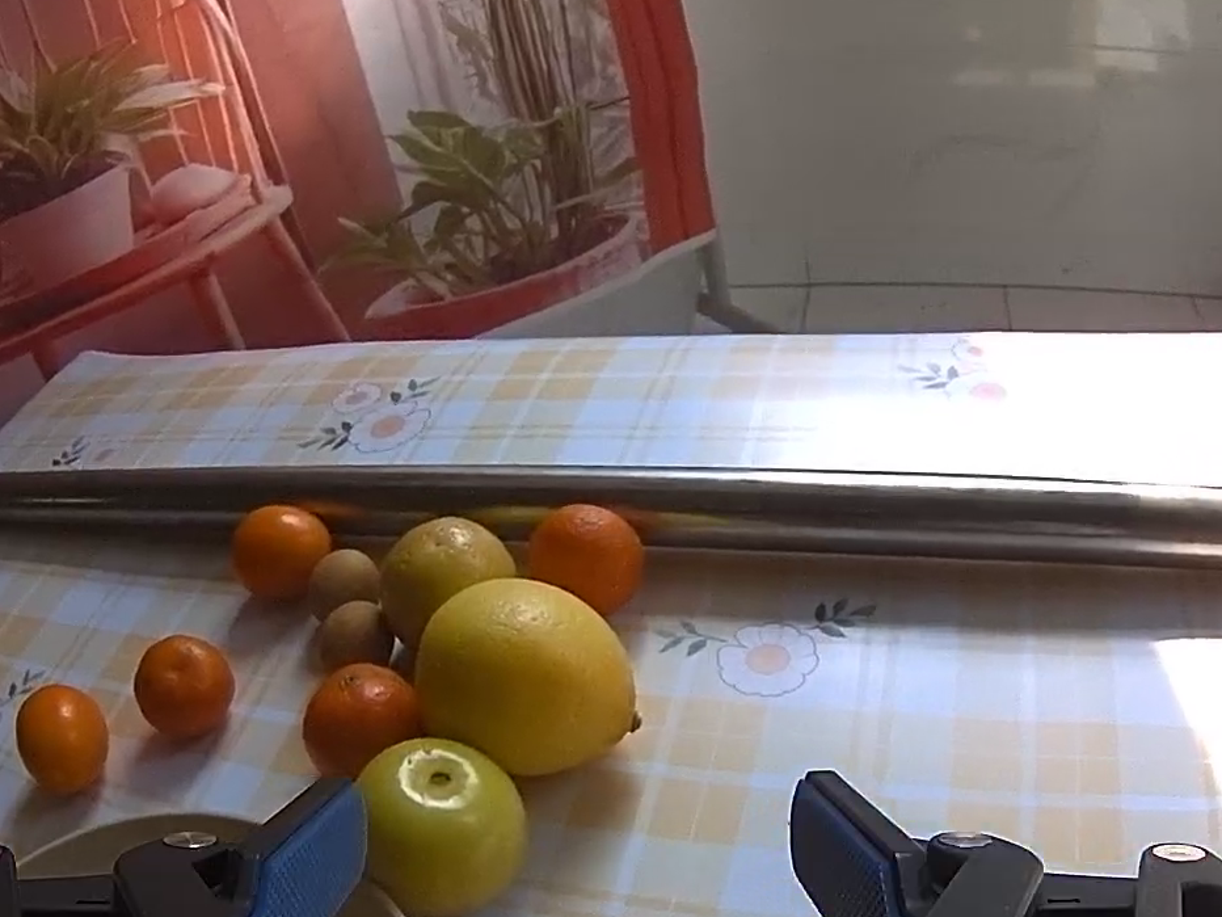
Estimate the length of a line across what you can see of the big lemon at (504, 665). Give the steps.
Real size ≈ 6.2 cm
Opposite edges: (427, 628), (630, 726)
Size in pixels = √((630 − 427)² + (726 − 628)²) = 225 px
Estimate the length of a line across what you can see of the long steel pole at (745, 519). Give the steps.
Real size ≈ 2.6 cm
Opposite edges: (744, 550), (747, 470)
Size in pixels = √((747 − 744)² + (550 − 470)²) = 80 px
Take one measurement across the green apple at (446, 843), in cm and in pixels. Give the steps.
Real size ≈ 4.6 cm
Opposite edges: (433, 739), (455, 916)
Size in pixels = √((455 − 433)² + (916 − 739)²) = 178 px
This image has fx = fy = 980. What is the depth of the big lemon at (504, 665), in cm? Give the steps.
Depth = focal length × real size / size in pixels = 980 × 6.2 / 225 = 27.0 cm
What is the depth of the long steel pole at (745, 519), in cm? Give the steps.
Depth = focal length × real size / size in pixels = 980 × 2.6 / 80 = 31.9 cm
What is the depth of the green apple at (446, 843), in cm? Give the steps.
Depth = focal length × real size / size in pixels = 980 × 4.6 / 178 = 25.3 cm
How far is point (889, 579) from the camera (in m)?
0.311
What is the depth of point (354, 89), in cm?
88.9
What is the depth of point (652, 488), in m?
0.329
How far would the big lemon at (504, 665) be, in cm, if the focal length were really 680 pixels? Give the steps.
Depth = focal length × real size / size in pixels = 680 × 6.2 / 225 = 18.7 cm
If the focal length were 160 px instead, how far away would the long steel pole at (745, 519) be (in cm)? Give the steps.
Depth = focal length × real size / size in pixels = 160 × 2.6 / 80 = 5.2 cm
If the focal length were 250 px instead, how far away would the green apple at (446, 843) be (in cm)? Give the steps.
Depth = focal length × real size / size in pixels = 250 × 4.6 / 178 = 6.5 cm
